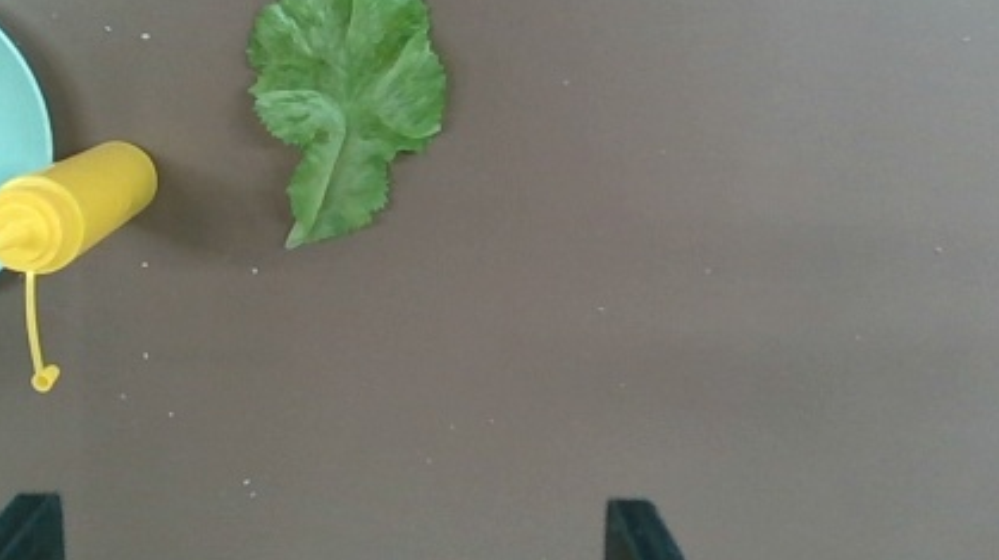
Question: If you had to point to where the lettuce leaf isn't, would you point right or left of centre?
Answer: Right

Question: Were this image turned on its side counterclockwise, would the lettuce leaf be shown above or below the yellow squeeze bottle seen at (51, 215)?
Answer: Above

